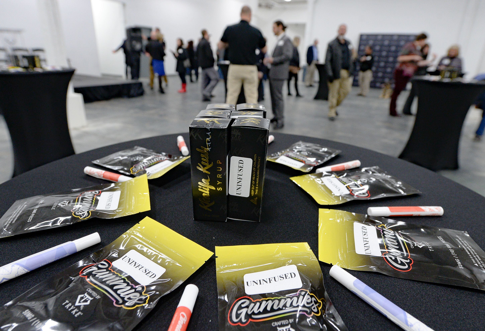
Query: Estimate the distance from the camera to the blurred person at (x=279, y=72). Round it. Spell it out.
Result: Four hundred eighty-one centimetres.
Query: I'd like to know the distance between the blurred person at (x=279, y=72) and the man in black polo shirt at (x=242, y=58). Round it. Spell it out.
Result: Sixty-six centimetres.
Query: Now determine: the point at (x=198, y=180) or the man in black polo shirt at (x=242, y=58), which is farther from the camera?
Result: The man in black polo shirt at (x=242, y=58).
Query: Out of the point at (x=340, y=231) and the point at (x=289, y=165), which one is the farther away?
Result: The point at (x=289, y=165).
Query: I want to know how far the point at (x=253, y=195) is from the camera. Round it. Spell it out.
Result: One hundred twenty-nine centimetres.
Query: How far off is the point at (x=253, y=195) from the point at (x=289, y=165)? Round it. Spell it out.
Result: Forty-three centimetres.
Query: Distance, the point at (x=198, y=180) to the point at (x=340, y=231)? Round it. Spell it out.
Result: Sixty-one centimetres.
